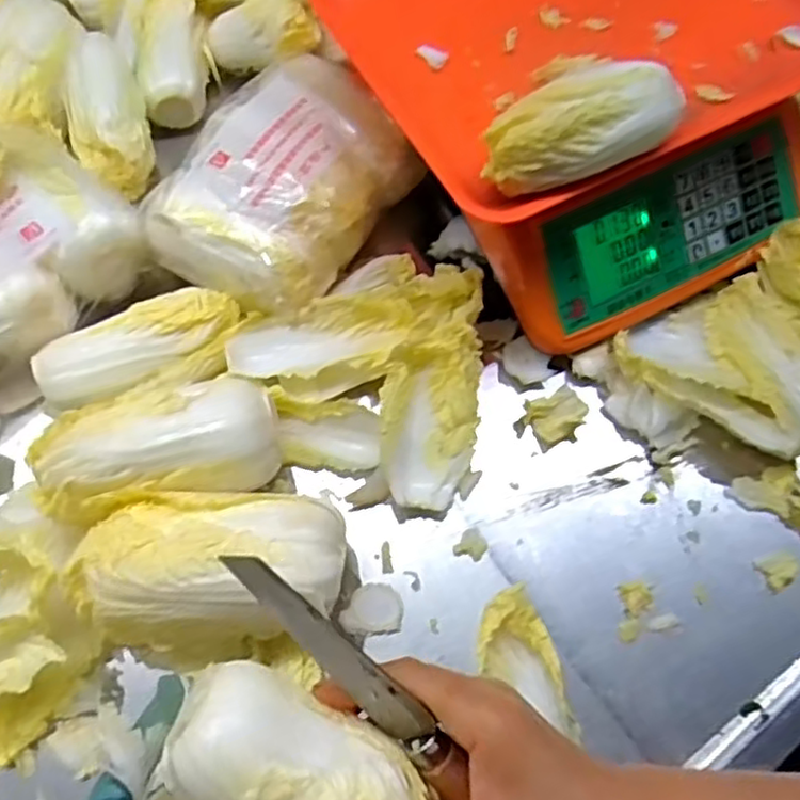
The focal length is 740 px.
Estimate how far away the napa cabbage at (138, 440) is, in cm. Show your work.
Edges: (33, 476), (277, 424)
Physical span ≈ 14.3 cm
Span in pixels = sqrt((277 - 33)^2 + (476 - 424)^2) = 249 px
Distance = focal length * physical span / span in pixels = 740 * 14.3 / 249 = 42.5 cm
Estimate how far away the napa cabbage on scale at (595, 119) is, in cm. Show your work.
Edges: (482, 176), (681, 86)
Physical span ≈ 11.9 cm
Span in pixels = sqrt((681 - 482)^2 + (176 - 86)^2) = 218 px
Distance = focal length * physical span / span in pixels = 740 * 11.9 / 218 = 40.4 cm
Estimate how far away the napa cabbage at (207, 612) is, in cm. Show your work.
Edges: (80, 577), (343, 577)
Physical span ≈ 14.3 cm
Span in pixels = 343 - 80 = 263 px
Distance = focal length * physical span / span in pixels = 740 * 14.3 / 263 = 40.2 cm
